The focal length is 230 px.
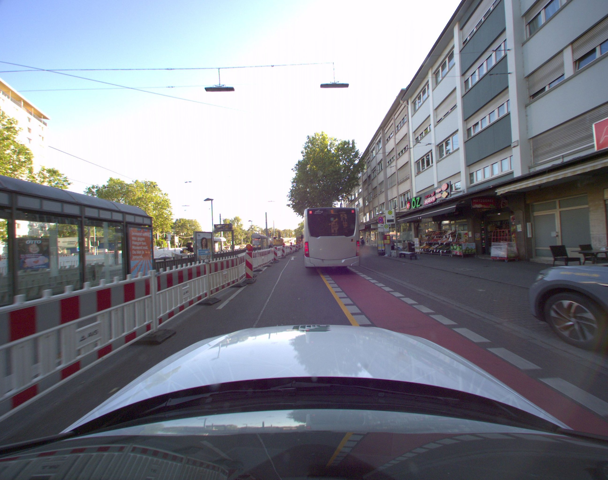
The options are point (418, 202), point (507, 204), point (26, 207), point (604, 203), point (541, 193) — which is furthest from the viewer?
point (418, 202)

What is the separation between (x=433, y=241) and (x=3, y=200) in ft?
63.3

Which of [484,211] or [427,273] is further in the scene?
[484,211]

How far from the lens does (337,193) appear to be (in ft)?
112

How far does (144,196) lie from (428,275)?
56.1m

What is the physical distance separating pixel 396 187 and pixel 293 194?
58.7 feet

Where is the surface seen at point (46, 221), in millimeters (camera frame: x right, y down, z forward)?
(-7305, -485, 6336)

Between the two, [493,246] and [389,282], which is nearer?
[389,282]

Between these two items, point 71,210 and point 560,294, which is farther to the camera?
point 71,210

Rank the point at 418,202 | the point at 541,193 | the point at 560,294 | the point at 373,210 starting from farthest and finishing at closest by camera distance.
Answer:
the point at 373,210, the point at 418,202, the point at 541,193, the point at 560,294

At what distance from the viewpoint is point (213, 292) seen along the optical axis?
625 centimetres

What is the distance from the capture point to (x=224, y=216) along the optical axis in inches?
1980

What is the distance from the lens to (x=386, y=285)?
747 centimetres

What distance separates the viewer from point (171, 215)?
57149mm

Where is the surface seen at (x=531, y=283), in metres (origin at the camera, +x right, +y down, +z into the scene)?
(3.59, 0.72, 3.66)

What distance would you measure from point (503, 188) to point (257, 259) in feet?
37.6

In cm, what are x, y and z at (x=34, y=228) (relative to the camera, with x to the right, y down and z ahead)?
(-7091, -251, 5895)

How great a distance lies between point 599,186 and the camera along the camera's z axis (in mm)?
7865

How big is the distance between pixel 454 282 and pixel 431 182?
13.6 meters

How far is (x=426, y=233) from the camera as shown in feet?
62.0

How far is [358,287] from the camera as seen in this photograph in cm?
737

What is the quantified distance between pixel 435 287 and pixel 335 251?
4.12 m

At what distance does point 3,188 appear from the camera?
13.6 ft
